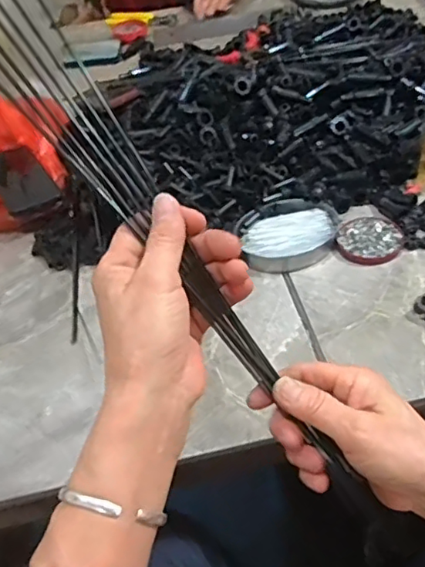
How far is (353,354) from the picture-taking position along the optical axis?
0.574 meters

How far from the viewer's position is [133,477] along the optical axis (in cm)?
28.4

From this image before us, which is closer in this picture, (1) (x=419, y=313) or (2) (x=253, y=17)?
(1) (x=419, y=313)

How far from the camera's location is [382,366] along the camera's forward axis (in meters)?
0.561

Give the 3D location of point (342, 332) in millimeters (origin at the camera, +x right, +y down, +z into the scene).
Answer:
(145, 55, 601)

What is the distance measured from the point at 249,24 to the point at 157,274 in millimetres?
1102

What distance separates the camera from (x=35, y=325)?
670 mm

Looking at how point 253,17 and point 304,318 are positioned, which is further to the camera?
point 253,17

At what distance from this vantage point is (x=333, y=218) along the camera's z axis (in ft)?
2.406

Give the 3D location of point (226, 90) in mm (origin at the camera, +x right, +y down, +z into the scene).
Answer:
(24, -279, 881)

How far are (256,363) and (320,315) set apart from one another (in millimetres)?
293

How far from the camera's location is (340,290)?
2.137 ft

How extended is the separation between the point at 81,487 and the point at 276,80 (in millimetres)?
749

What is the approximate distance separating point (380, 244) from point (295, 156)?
0.194 metres

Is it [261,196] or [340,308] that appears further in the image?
[261,196]

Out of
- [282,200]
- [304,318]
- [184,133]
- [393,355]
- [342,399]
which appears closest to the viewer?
[342,399]

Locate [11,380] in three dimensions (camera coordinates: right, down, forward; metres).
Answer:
(-0.220, 0.109, 0.608)

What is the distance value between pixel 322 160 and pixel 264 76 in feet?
0.641

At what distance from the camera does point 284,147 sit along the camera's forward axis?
786mm

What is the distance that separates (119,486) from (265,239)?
18.86 inches

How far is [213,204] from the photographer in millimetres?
753

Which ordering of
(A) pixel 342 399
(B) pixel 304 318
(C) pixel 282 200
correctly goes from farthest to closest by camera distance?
1. (C) pixel 282 200
2. (B) pixel 304 318
3. (A) pixel 342 399

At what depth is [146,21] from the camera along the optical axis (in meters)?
1.313
